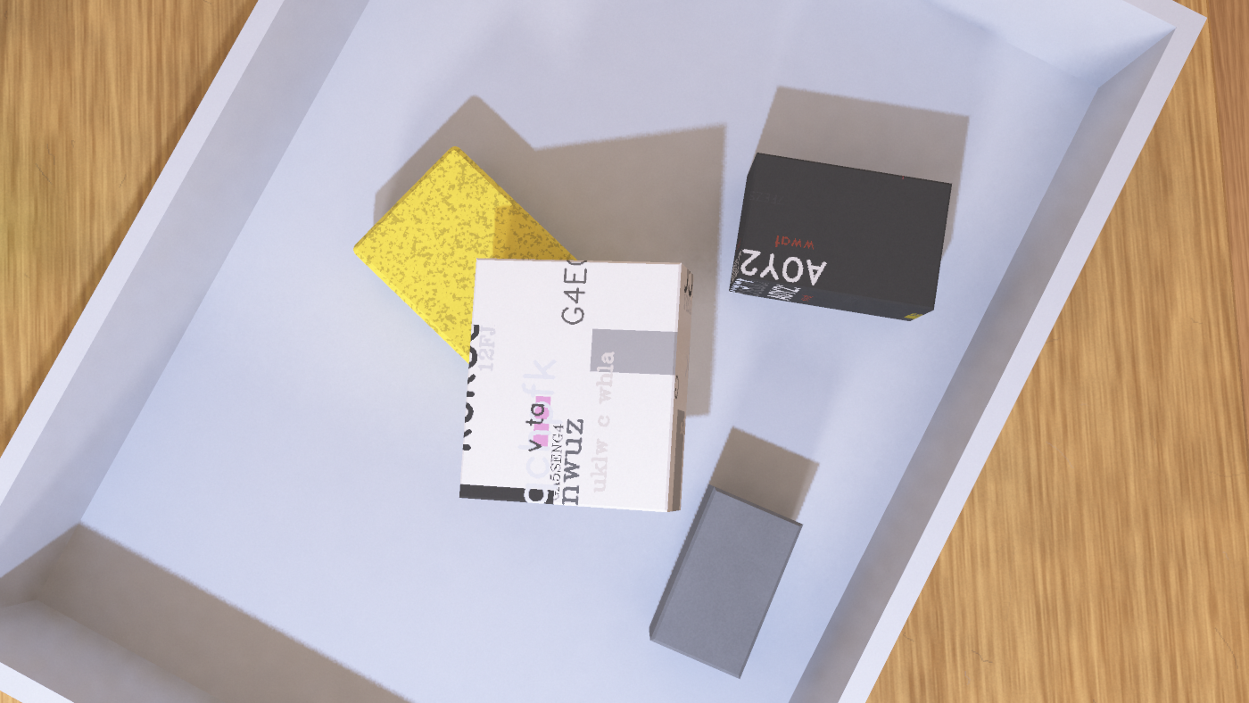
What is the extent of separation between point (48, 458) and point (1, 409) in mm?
79

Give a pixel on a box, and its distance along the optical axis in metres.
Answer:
[840,237], 0.454 metres

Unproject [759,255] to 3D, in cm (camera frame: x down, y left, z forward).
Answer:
(-3.6, -5.0, 45.3)

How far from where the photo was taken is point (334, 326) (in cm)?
49.3

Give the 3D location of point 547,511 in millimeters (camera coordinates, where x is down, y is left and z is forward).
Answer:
(64, 31, 487)

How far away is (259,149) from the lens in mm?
473

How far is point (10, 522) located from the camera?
43.0 cm

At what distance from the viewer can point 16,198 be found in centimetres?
50.1

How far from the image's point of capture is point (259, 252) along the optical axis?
0.496m

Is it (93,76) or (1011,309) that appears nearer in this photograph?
(1011,309)

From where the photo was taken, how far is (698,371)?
49.1 centimetres

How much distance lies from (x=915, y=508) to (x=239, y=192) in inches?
11.22

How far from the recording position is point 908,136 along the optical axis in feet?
1.635

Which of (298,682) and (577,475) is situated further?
(298,682)

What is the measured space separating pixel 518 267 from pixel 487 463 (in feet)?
0.230

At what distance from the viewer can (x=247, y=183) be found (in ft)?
1.571

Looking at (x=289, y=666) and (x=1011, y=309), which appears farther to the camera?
(x=289, y=666)

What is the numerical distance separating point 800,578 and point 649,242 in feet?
0.486
